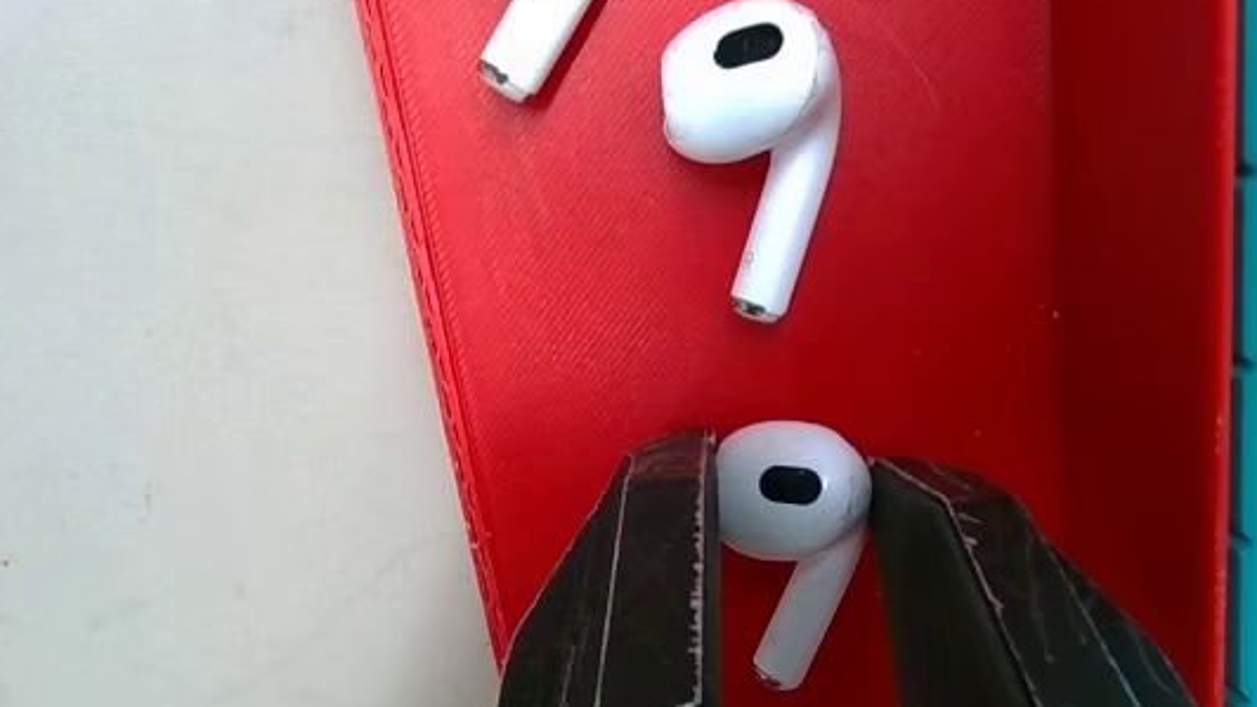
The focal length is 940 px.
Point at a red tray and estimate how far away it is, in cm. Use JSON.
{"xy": [1012, 310], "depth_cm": 10.7}
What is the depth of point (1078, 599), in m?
0.07
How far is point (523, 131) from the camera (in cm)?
9.9
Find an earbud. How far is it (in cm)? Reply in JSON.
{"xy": [750, 74], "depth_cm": 8.8}
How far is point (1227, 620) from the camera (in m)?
0.08
